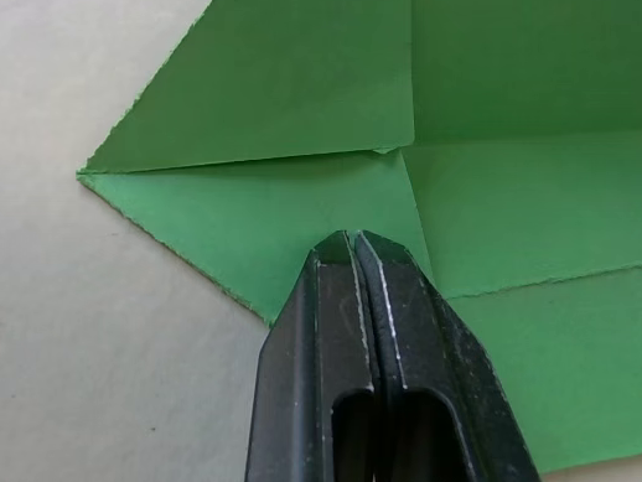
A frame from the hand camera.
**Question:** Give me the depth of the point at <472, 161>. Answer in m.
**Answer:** The point at <472, 161> sits about 0.118 metres away.

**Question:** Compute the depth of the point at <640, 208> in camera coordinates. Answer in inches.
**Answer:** Roughly 4.7 inches from the viewpoint.

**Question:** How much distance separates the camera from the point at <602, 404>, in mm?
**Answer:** I'd say 98 millimetres.

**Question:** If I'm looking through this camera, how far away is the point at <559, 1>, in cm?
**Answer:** The point at <559, 1> sits about 10.1 centimetres away.

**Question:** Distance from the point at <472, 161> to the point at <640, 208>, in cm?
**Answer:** Somewhere around 4.4 centimetres.

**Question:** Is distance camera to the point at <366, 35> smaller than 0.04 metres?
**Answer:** Nope.

